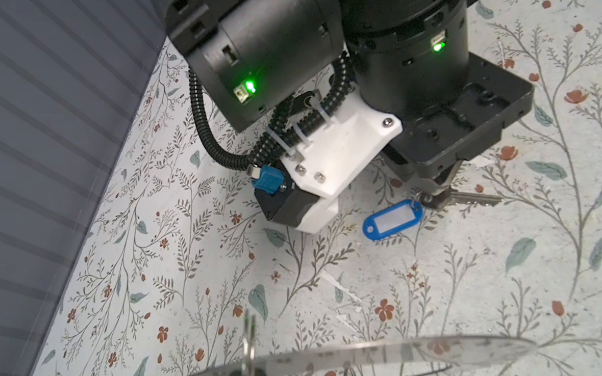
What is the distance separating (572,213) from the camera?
0.829ft

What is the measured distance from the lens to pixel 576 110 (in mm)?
281

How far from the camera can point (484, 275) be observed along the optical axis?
0.26 metres

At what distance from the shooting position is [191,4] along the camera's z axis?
119 millimetres

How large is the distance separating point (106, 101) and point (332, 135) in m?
0.56

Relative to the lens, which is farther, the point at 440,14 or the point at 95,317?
the point at 95,317

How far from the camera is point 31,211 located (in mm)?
473

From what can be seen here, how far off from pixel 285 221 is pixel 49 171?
492mm

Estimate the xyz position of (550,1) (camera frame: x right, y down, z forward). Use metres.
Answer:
(0.204, -0.147, 0.329)

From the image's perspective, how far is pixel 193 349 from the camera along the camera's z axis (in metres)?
0.33

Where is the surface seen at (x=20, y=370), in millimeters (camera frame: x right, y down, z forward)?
(-416, 254, 444)

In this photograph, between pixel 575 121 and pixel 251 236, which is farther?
pixel 251 236

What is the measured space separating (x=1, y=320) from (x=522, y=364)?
0.60 metres

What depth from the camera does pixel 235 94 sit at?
0.14 metres

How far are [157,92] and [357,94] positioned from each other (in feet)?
1.66

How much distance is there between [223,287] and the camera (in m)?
0.35

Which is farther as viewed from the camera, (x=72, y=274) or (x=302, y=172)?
(x=72, y=274)

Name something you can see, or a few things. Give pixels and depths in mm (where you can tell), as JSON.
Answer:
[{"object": "keys", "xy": [471, 200], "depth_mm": 283}, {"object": "blue tag", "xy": [391, 218], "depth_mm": 300}, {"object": "keyring", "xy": [365, 356]}]
